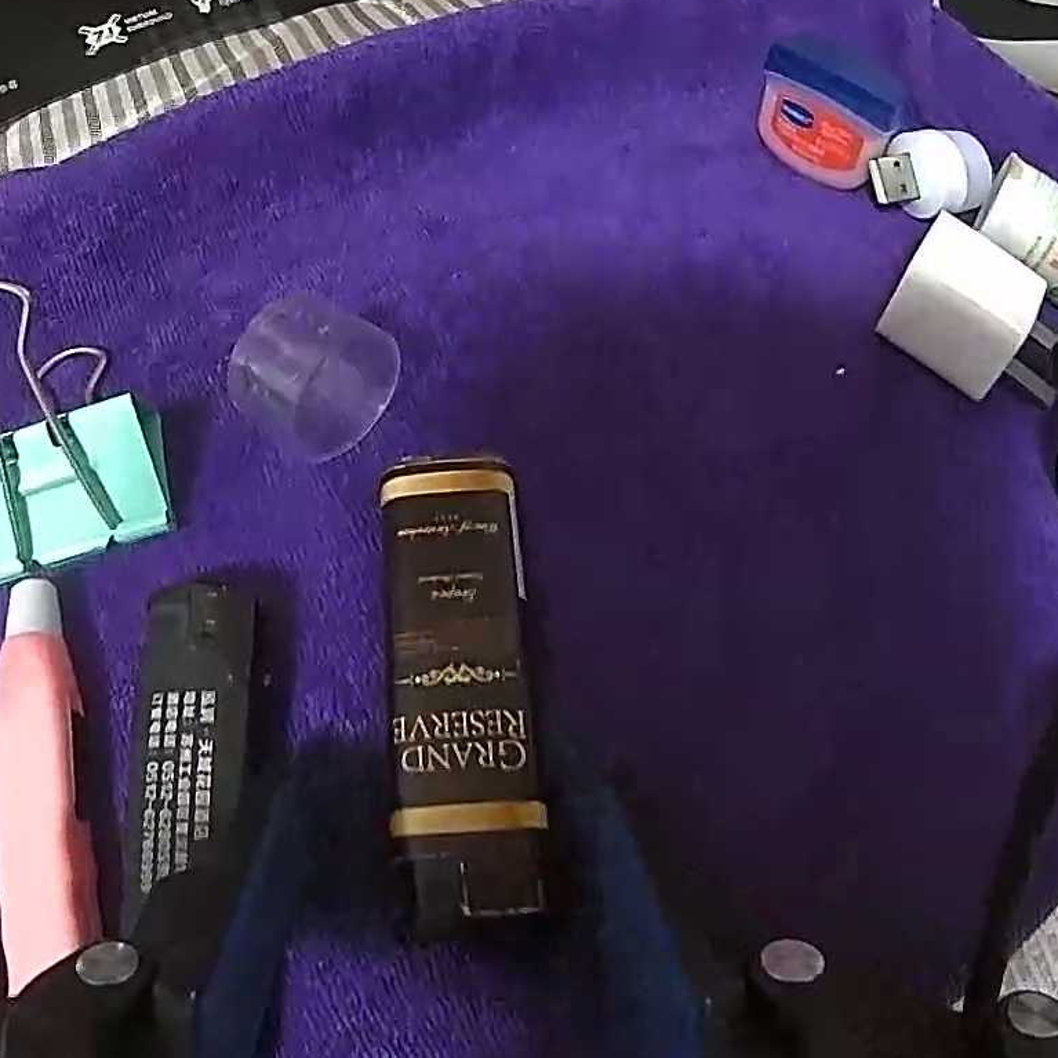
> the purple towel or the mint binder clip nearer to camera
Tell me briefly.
The mint binder clip.
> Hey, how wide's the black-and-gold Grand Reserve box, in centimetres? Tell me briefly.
Just about 2.2 cm.
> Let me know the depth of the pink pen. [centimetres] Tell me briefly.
The camera is 12.1 cm from the pink pen.
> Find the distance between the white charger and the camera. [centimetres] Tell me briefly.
Maybe 13.9 cm.
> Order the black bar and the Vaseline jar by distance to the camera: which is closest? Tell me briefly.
That would be the black bar.
